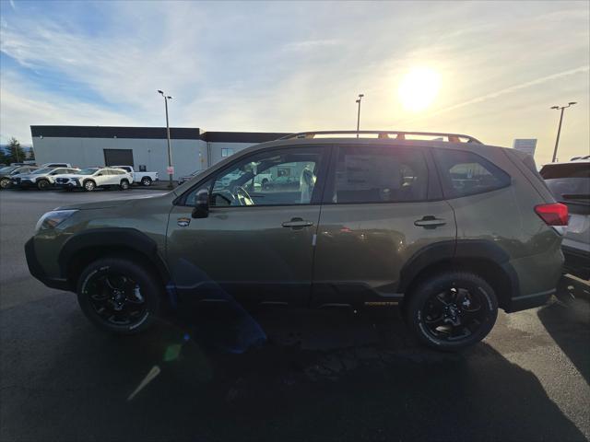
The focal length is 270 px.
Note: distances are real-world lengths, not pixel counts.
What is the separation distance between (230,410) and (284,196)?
174cm

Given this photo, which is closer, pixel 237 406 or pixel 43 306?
pixel 237 406

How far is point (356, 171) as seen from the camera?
2520 millimetres

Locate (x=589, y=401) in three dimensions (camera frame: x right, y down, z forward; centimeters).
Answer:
(223, 137, 206)

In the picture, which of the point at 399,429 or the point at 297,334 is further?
the point at 297,334

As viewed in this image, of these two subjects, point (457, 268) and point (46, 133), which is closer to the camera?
point (457, 268)

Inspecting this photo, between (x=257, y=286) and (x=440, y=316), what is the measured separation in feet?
5.81

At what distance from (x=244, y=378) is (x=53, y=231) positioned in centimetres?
229

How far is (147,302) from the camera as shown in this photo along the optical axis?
8.77ft

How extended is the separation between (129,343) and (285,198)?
6.86 feet

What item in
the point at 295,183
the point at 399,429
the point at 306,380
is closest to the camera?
the point at 399,429

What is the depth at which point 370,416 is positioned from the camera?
1.93m

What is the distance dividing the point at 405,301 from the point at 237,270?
5.35 ft

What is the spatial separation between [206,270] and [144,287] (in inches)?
26.2

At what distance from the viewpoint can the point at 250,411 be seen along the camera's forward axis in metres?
1.96

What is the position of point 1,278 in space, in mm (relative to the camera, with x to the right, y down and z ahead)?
(-4440, 871, 4121)

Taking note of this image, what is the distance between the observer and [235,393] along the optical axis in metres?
2.10

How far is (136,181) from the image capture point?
2661 centimetres

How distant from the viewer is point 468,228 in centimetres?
239

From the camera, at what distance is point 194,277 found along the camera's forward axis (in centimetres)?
254

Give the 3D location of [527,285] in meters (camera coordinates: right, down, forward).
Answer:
(2.12, 0.59, 2.49)

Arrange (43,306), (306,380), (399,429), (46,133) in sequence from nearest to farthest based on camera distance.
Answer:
1. (399,429)
2. (306,380)
3. (43,306)
4. (46,133)

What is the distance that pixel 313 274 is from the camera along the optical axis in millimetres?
2463
